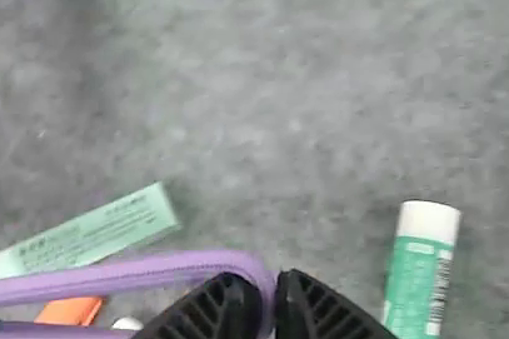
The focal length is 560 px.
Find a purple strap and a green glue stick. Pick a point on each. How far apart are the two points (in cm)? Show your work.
Purple strap: pixel (91, 274), depth ~ 13.0 cm
Green glue stick: pixel (419, 279), depth ~ 18.5 cm
Difference in the image plane ~ 8.6 cm
Depth difference = 18.5 - 13.0 = 5.5 cm
Total distance = sqrt(difference in the image plane**2 + depth difference**2) = sqrt(8.6**2 + 5.5**2) = 10.2 cm
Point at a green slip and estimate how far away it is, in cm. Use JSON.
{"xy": [84, 232], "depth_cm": 18.4}
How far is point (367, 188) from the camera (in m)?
0.209
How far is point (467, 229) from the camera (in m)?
0.209
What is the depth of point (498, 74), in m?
0.222
